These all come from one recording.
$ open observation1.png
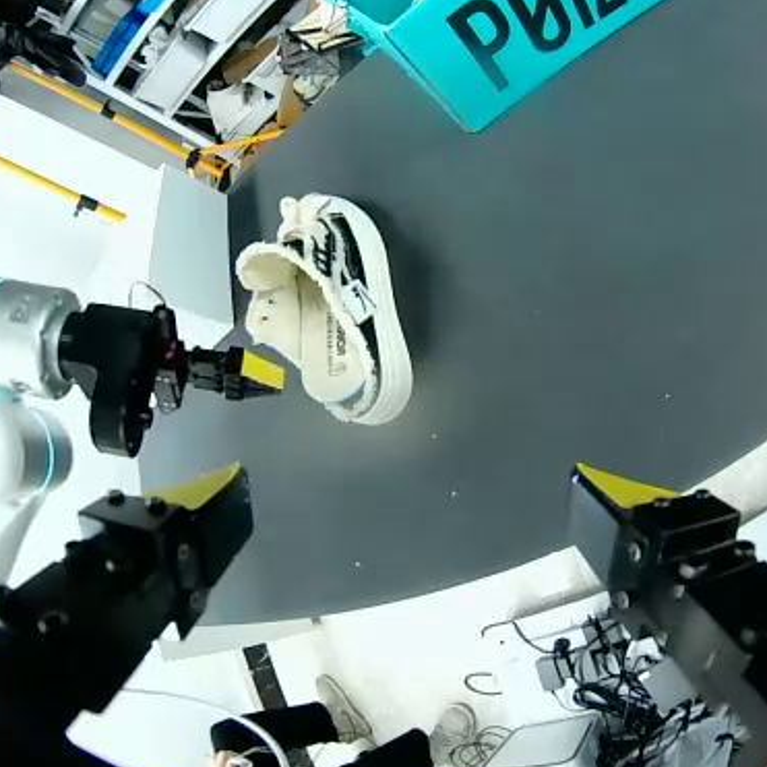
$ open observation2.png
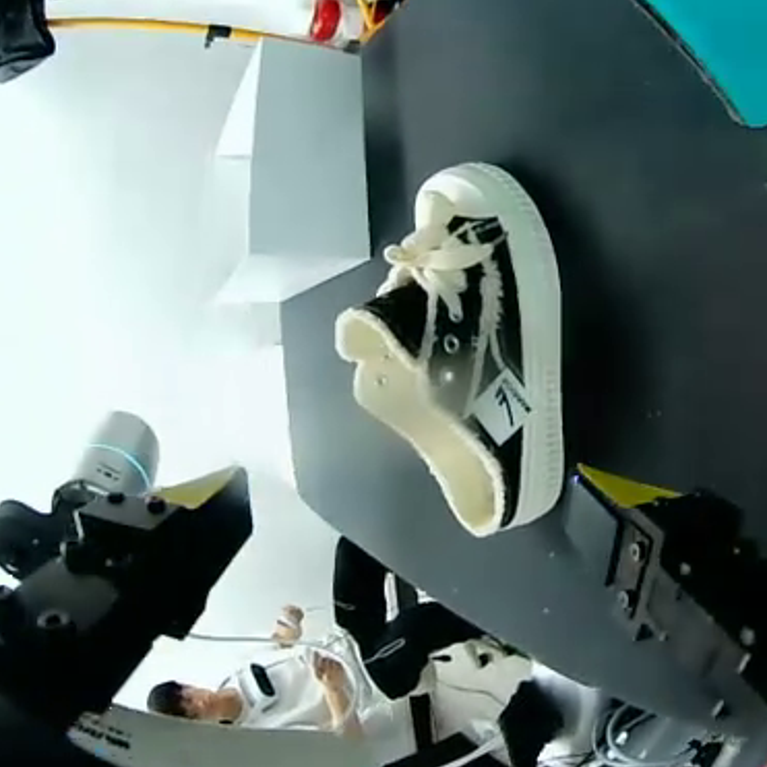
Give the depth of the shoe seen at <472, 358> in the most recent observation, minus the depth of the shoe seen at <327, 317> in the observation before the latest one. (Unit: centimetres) -12.9 centimetres
